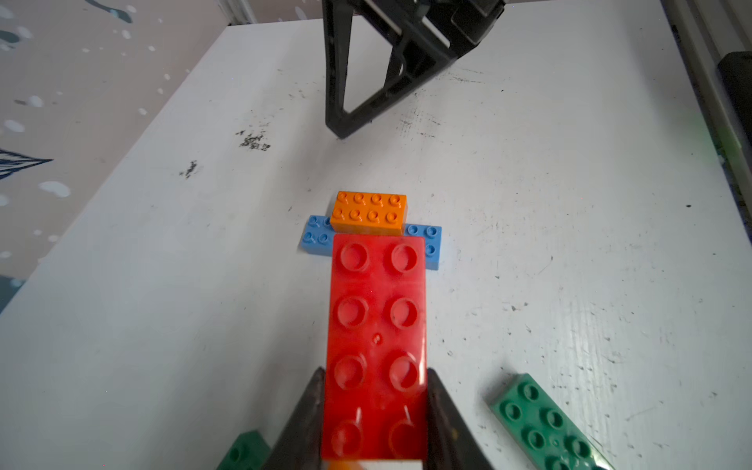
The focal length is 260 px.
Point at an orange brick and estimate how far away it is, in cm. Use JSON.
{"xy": [366, 212], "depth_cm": 22.9}
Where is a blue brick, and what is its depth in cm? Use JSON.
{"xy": [317, 240], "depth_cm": 24.8}
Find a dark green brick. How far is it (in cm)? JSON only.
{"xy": [546, 434], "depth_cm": 15.6}
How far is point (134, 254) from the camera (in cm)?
30.8
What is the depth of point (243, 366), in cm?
22.7
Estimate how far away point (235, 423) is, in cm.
20.8
